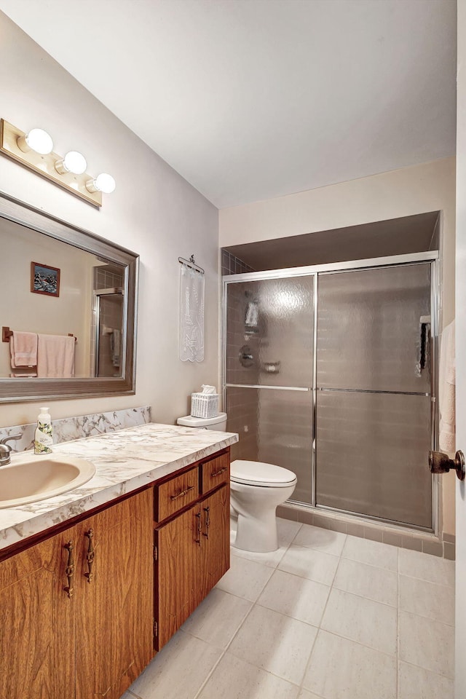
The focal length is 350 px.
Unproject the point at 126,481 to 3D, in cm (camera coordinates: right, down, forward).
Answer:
(-32, 40, 104)

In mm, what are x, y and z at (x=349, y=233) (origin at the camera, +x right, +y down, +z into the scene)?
(886, -886, 2641)

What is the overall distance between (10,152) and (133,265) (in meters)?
0.74

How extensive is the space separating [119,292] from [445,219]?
79.7 inches

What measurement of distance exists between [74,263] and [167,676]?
1.70 m

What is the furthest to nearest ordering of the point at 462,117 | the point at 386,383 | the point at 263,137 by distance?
the point at 386,383, the point at 263,137, the point at 462,117

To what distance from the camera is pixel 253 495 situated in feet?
6.59

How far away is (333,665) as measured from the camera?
132cm

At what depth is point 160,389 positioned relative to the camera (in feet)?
7.12

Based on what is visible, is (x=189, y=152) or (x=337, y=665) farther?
(x=189, y=152)

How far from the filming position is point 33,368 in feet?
4.63

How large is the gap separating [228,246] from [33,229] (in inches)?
67.8

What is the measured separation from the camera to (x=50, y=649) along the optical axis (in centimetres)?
84

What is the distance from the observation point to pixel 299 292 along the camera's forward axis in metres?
2.69

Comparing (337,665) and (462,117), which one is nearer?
(462,117)

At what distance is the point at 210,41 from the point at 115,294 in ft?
3.87

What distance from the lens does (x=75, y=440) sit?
154 cm

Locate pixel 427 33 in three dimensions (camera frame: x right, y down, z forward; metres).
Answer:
(0.77, -1.25, 1.37)

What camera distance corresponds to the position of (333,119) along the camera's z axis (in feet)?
6.07

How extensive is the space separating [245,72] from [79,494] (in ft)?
6.01

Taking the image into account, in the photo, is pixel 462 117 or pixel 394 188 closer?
pixel 462 117

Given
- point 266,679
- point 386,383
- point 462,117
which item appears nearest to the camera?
point 462,117

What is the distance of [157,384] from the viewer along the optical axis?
2145 millimetres
